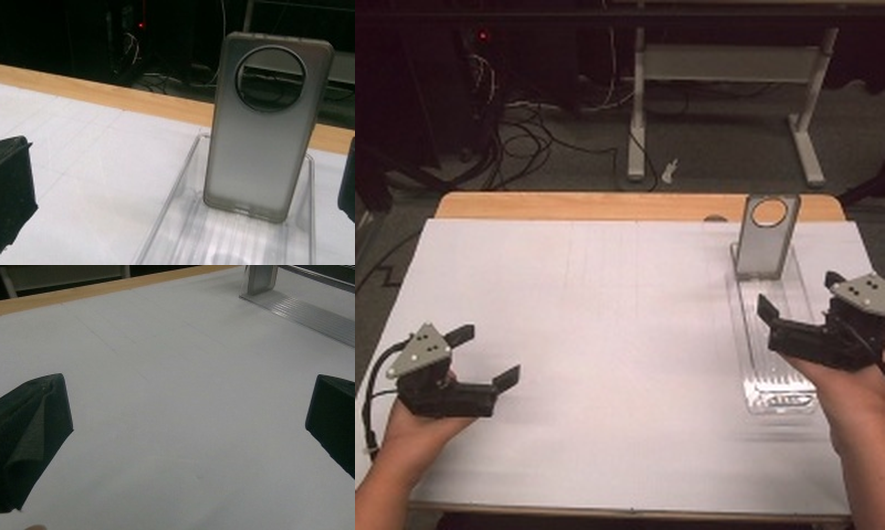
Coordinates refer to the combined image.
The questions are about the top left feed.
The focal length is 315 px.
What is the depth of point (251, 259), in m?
0.266
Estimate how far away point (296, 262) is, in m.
0.264
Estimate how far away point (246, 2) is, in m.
1.574
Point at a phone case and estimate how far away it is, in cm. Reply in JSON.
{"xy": [264, 124], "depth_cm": 26.0}
